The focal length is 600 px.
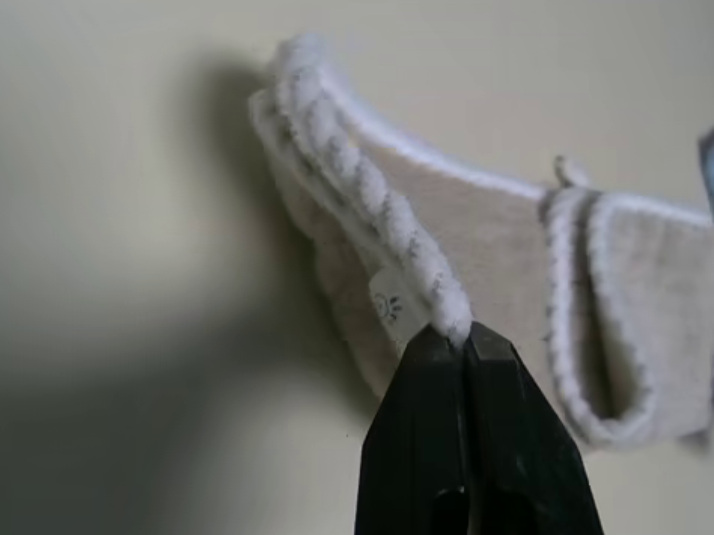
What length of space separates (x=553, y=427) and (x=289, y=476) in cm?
9.7

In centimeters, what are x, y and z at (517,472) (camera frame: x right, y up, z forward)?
(2.1, -2.7, 7.7)

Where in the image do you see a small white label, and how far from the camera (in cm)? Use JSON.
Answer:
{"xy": [389, 308], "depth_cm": 13.2}

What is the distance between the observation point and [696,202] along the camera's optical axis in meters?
0.450

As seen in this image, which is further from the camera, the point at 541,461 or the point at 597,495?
the point at 597,495

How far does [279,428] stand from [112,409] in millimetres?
45

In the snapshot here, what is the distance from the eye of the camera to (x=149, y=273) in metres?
0.147

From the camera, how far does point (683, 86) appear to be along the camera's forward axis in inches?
18.70

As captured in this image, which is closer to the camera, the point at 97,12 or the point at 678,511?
the point at 97,12

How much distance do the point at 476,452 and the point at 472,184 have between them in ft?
0.554

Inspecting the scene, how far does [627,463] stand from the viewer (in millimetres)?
297

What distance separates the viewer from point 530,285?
0.776ft

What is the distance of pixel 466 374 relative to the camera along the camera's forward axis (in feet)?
0.322

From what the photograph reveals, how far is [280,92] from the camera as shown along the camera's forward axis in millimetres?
129

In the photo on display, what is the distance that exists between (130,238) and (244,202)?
0.113ft

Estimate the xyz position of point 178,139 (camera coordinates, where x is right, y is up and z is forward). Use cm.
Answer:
(-4.6, 3.3, 15.9)

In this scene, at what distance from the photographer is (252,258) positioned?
167 mm

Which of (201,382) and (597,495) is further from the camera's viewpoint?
(597,495)
